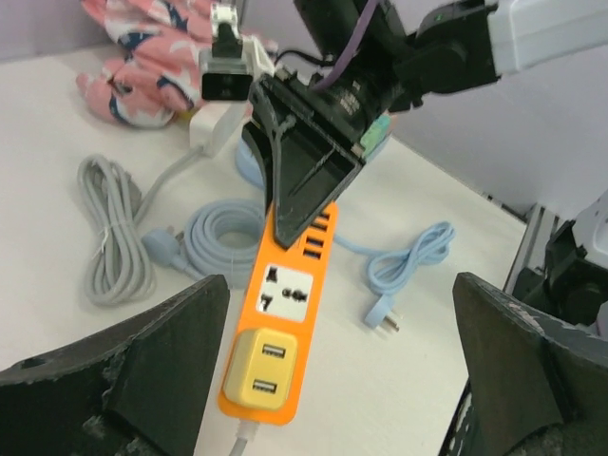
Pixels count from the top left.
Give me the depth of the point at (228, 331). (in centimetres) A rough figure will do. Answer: 40 centimetres
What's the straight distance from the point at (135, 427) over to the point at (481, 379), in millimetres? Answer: 90 millimetres
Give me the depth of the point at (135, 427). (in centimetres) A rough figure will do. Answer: 9 centimetres
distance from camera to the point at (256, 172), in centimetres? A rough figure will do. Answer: 53 centimetres
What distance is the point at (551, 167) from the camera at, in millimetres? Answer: 679 millimetres
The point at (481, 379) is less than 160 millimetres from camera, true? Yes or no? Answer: yes
